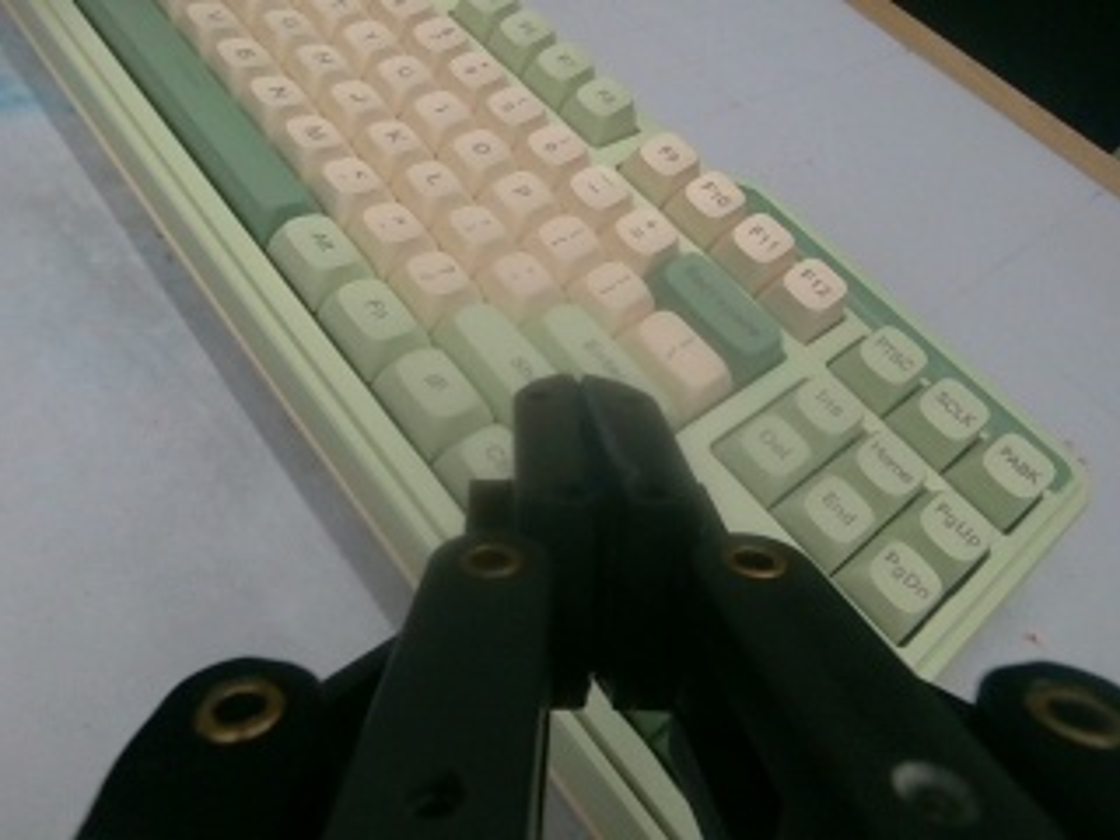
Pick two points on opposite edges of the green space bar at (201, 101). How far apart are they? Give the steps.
Physical size ≈ 1.7 cm
Endpoints: (172, 124), (222, 86)
Size in pixels = √((222 − 172)² + (124 − 86)²) = 63 px
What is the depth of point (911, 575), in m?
0.160
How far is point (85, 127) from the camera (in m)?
0.222
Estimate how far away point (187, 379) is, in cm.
18.2
